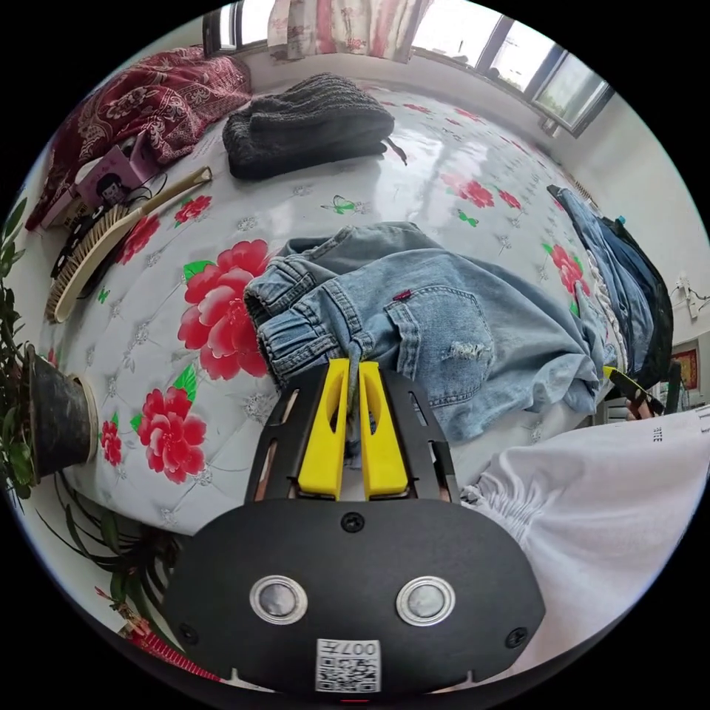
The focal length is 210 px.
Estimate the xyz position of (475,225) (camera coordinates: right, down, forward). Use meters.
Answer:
(0.241, -0.273, 0.329)

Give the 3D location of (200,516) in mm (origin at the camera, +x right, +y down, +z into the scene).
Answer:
(-211, 211, 183)

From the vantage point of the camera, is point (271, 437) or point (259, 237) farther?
point (259, 237)

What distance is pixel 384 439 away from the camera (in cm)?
7.6

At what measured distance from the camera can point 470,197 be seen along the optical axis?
35.2 centimetres

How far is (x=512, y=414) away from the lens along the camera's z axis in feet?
0.845

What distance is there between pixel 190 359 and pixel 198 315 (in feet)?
0.205

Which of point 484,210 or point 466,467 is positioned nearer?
point 466,467

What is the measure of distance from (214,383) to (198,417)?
0.051 m

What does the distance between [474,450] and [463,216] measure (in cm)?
42.7

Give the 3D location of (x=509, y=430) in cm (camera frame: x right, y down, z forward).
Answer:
(22.7, 10.3, 25.1)

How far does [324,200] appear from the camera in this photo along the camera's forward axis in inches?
11.59

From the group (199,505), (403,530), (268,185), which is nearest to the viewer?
(403,530)

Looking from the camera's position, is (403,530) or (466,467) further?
(466,467)

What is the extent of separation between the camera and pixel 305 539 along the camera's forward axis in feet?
0.136

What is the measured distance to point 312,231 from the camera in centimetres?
27.7

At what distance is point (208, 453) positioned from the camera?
20.6 centimetres

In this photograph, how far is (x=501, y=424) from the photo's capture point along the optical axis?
0.252 meters

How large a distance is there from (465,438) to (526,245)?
46.4 cm

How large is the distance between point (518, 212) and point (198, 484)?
0.877m

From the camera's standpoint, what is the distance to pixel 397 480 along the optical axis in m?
0.063

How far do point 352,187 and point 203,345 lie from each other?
0.369 m

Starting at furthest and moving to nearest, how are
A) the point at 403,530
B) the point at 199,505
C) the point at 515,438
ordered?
the point at 515,438 → the point at 199,505 → the point at 403,530
